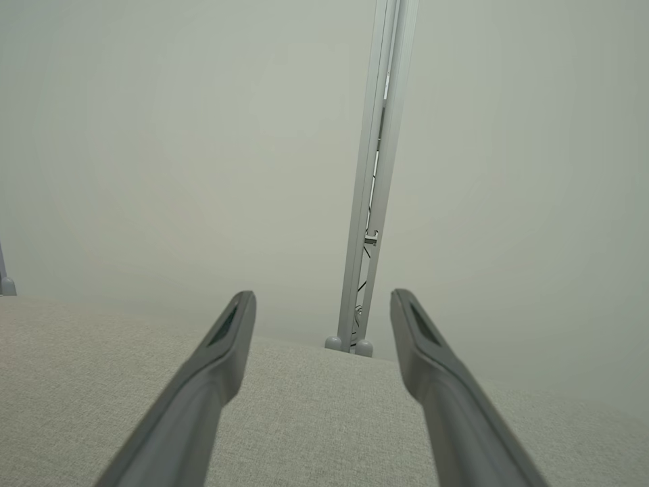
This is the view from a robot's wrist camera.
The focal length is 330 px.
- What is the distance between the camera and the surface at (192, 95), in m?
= 0.699
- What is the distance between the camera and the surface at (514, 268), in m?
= 0.647
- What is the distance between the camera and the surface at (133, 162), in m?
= 0.747
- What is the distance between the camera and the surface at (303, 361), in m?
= 0.425
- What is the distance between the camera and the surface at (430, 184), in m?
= 0.658
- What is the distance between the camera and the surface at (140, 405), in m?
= 0.302
